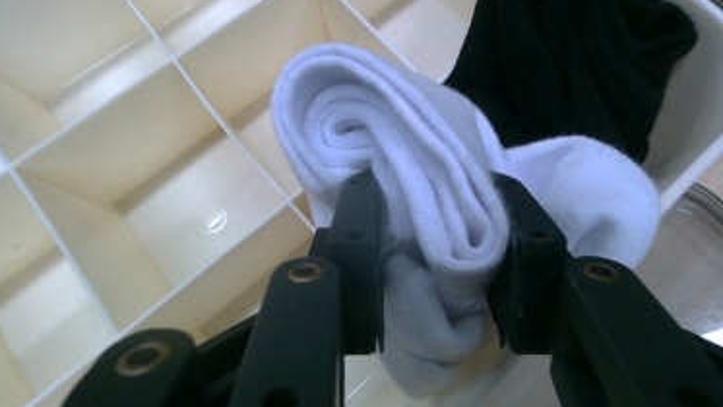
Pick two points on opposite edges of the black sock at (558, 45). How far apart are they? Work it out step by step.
True size ≈ 5.5 cm
Opposite edges: (473, 14), (666, 86)
Size in pixels = √((666 - 473)² + (86 - 14)²) = 206 px
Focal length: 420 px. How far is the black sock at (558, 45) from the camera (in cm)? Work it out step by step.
Depth = focal length · true size / size in pixels = 420 · 5.5 / 206 = 11.2 cm
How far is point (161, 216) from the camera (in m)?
0.17
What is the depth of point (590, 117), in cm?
10.6
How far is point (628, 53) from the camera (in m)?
0.11
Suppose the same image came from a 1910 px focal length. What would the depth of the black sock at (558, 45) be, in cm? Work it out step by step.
Depth = focal length · true size / size in pixels = 1910 · 5.5 / 206 = 51.0 cm
